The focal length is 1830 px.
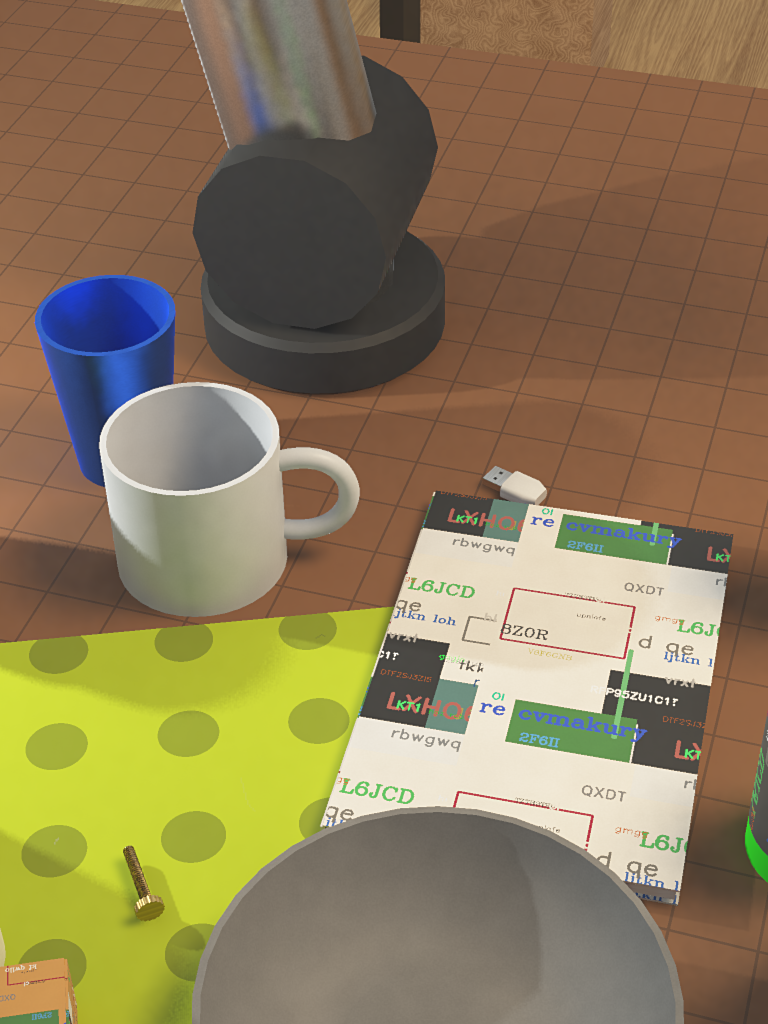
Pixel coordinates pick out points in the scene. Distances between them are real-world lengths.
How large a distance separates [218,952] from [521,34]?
213.1 centimetres

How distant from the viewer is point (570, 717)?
0.81 meters

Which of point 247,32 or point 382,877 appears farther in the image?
point 247,32

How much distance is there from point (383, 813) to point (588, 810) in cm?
9.4

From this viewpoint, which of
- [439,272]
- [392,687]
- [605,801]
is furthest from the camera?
[439,272]

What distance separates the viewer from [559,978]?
0.71 meters

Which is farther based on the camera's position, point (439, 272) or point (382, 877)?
point (439, 272)

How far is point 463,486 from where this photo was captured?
3.092 ft

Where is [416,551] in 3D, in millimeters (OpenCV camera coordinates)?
(16, 19, 891)

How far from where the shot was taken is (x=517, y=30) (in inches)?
103.21

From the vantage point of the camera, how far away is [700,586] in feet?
2.85

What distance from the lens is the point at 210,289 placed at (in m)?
1.02

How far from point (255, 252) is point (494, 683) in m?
0.28

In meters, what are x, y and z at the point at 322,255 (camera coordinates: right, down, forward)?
(-0.032, -0.133, 0.948)

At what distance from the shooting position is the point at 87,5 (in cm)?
135.9

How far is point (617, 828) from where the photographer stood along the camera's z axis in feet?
2.50

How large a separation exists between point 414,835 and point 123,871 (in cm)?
12.5
